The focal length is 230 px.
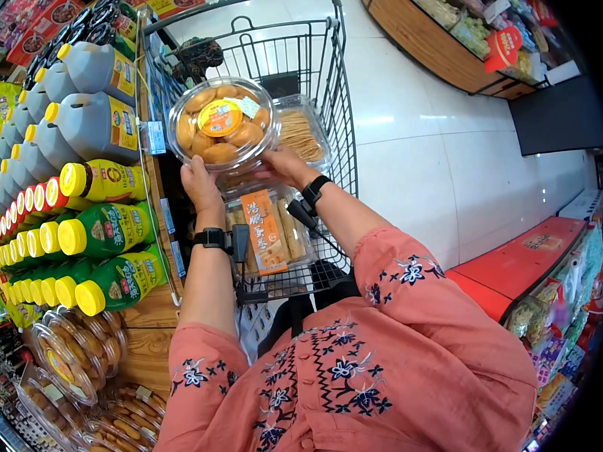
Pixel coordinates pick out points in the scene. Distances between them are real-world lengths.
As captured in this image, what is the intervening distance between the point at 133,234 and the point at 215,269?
0.587 ft

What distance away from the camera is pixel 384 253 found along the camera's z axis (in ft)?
1.022

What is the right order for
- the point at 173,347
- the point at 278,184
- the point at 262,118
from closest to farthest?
the point at 173,347, the point at 262,118, the point at 278,184

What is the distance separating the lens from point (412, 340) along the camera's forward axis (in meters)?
0.194

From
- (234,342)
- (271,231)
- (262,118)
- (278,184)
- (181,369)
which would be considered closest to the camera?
(181,369)

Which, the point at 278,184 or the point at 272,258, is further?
the point at 278,184

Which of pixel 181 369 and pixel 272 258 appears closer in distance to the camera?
pixel 181 369

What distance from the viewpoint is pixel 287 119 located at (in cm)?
58.9

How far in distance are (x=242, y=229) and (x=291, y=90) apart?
1.683 ft

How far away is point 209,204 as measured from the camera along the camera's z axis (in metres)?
0.387

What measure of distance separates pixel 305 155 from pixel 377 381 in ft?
1.755

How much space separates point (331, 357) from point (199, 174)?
36.7cm

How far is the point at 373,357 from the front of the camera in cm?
20.6

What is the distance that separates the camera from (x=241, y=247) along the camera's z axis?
40.1 centimetres

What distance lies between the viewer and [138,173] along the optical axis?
1.255 feet

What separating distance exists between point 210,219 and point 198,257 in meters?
0.071

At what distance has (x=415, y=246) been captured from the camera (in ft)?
0.988

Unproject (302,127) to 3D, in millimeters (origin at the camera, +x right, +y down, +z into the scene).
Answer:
(9, -270, 600)

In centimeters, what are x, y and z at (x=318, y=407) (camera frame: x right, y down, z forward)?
(2.2, 15.7, 15.7)

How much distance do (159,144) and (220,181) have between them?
0.626 feet

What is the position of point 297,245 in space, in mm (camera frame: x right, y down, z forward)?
(-9, 50, 590)

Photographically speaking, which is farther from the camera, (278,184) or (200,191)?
(278,184)

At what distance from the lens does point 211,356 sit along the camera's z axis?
253mm
